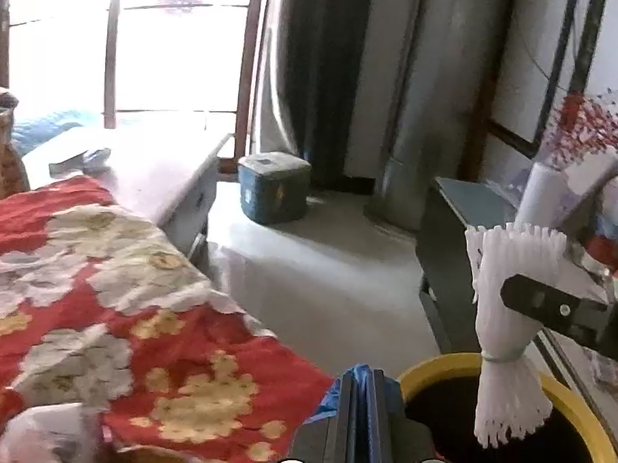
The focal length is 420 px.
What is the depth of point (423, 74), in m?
1.577
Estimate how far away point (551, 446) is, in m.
0.454
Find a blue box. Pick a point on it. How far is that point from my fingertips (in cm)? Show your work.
Where the fingertips would meet: pixel (355, 400), depth ≈ 13.1 cm
Blue box: pixel (275, 181), depth ≈ 168.3 cm
Forward = object depth - fingertip depth = 168.3 - 13.1 = 155.2 cm
Right of the fingertips ≈ -33.6 cm
Down from the fingertips ≈ -48.9 cm
Total distance = sqrt(forward^2 + right^2 + down^2) = sqrt(155.2^2 + (-33.6)^2 + (-48.9)^2) = 166.2 cm
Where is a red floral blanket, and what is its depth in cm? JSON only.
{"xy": [40, 297], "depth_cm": 33.5}
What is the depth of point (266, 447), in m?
0.269
